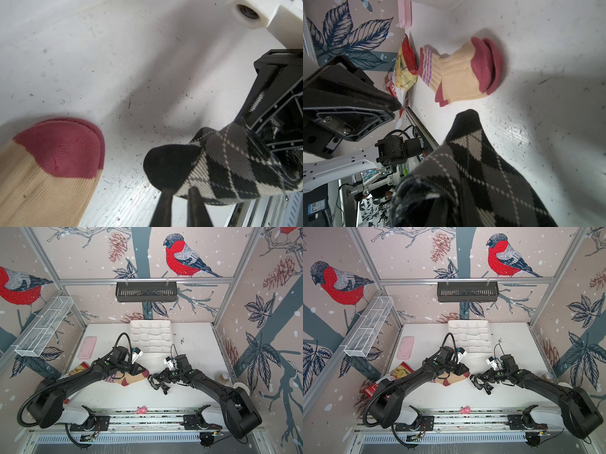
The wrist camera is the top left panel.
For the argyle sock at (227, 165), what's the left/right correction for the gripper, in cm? That's 3.4 cm right.
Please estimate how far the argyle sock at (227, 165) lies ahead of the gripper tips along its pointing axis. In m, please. I'd say 0.033 m.
